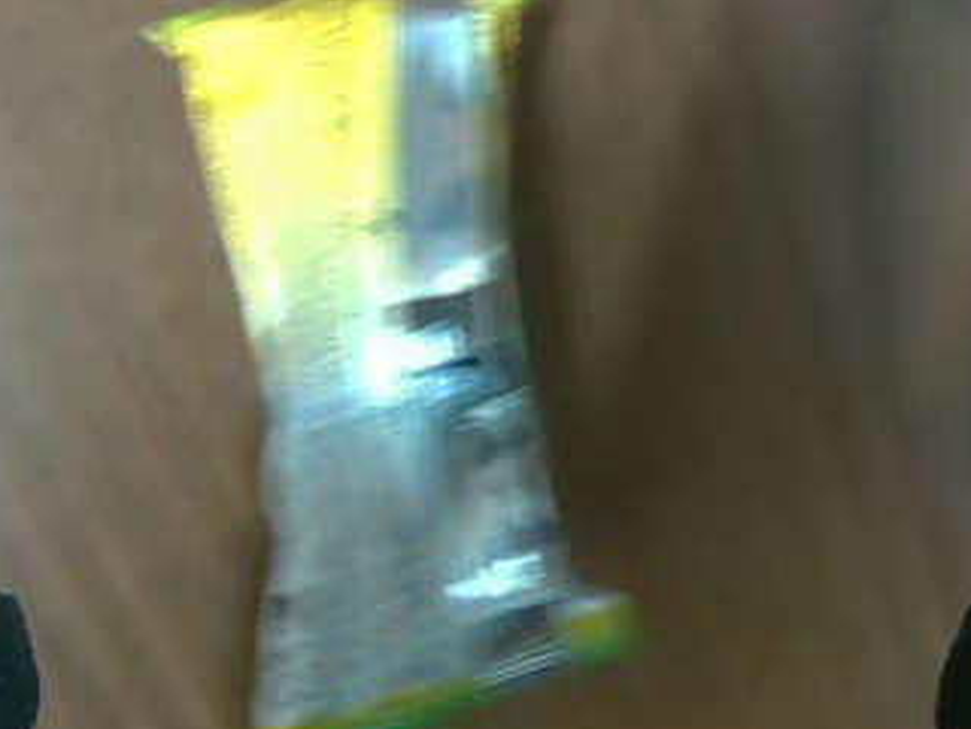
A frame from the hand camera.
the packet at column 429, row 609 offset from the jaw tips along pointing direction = 3.7 cm
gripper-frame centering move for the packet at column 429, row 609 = Left: 0.7 cm; down: 3.0 cm
